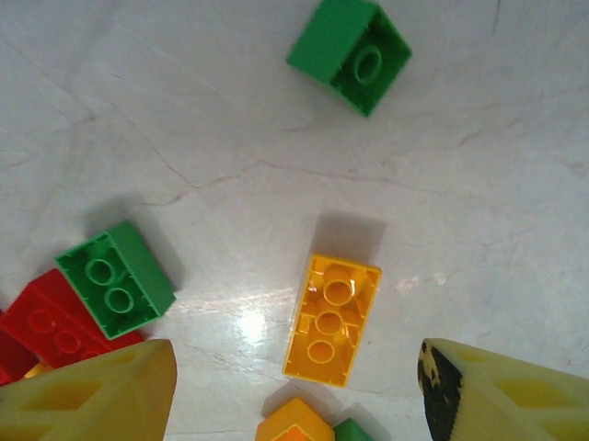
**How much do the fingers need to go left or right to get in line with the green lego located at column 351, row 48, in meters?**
My estimate is 0.020 m to the right.

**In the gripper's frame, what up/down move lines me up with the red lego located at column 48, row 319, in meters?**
Move 0.050 m down.

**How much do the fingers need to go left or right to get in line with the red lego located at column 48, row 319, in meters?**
My estimate is 0.122 m to the left.

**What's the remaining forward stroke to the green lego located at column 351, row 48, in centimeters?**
I'd say 7.3 cm.

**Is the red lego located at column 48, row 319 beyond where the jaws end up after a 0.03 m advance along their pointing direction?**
yes

